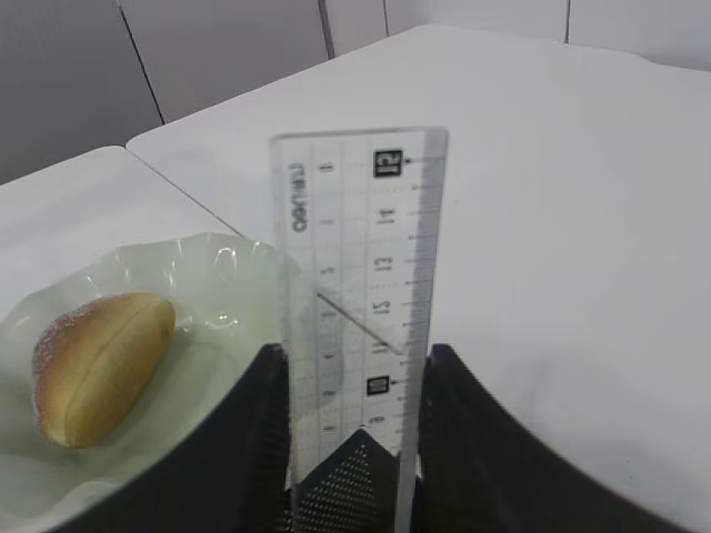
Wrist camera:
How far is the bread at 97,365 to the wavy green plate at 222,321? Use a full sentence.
The actual distance between the bread at 97,365 and the wavy green plate at 222,321 is close to 10.1 cm.
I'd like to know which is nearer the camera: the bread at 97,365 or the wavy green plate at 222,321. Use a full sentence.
Between the bread at 97,365 and the wavy green plate at 222,321, the one more in the foreground is the bread.
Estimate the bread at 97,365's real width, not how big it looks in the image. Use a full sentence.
From the image, the width of the bread at 97,365 is estimated at 6.9 cm.
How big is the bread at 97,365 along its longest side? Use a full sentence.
At its longest, the bread at 97,365 measures roughly 10.3 cm.
